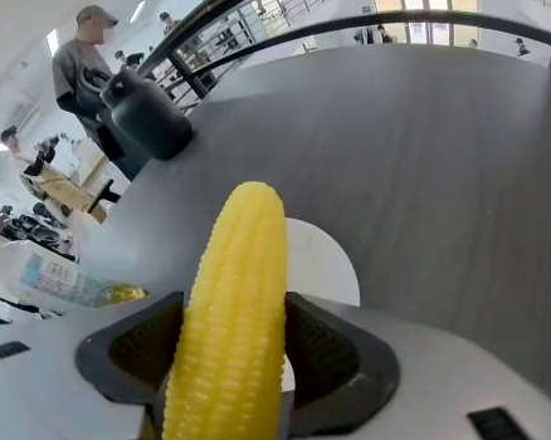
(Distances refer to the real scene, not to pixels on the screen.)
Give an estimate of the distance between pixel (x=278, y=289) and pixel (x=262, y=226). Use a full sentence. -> A straight line from pixel (x=278, y=289) to pixel (x=262, y=226) would be 32 millimetres long.
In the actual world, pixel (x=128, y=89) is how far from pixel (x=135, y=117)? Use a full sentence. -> Pixel (x=128, y=89) and pixel (x=135, y=117) are 57 millimetres apart.
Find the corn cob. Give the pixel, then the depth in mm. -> (x=230, y=265), 83 millimetres
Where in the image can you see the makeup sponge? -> I can't tell, because I don't see any makeup sponge.
